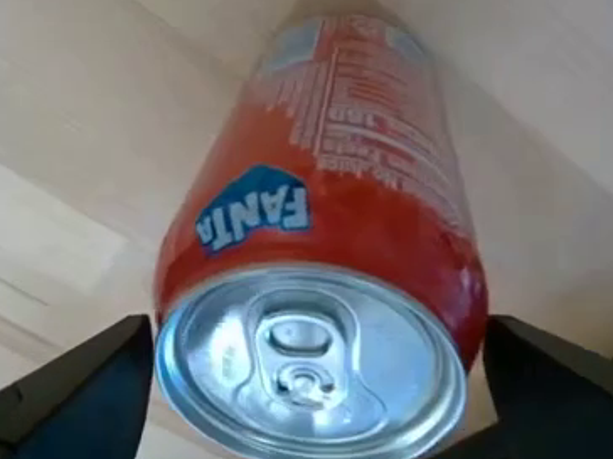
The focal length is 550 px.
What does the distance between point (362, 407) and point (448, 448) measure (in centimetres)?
20.3

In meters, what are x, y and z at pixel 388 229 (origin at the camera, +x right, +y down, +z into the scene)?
(0.012, 0.000, 0.085)

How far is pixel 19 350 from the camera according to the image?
28.6cm

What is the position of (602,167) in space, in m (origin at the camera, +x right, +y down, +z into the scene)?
(0.095, -0.020, 0.181)

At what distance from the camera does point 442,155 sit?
0.110m

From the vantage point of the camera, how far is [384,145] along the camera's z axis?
3.89 inches

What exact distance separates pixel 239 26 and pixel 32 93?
0.276 ft

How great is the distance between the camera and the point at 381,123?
0.343 feet

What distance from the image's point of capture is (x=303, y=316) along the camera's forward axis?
8.4 centimetres

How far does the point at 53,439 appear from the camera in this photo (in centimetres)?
6.1

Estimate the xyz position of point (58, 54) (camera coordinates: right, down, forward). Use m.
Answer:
(-0.086, -0.061, 0.185)

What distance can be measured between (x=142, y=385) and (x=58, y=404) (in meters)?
0.024

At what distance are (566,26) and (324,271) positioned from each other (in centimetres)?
12.4

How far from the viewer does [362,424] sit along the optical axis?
0.098m

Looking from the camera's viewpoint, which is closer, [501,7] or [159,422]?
[501,7]

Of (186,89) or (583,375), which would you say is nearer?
(583,375)

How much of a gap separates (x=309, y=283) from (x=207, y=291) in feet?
0.053

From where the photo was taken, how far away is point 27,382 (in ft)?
0.234

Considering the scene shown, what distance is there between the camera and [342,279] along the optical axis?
3.15 inches

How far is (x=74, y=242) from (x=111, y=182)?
0.041 meters

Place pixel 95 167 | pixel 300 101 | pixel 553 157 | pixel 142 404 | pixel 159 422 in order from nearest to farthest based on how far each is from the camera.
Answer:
pixel 142 404, pixel 300 101, pixel 553 157, pixel 95 167, pixel 159 422

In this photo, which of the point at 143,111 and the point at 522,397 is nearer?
the point at 522,397

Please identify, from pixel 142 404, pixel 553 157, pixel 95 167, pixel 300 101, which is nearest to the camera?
pixel 142 404
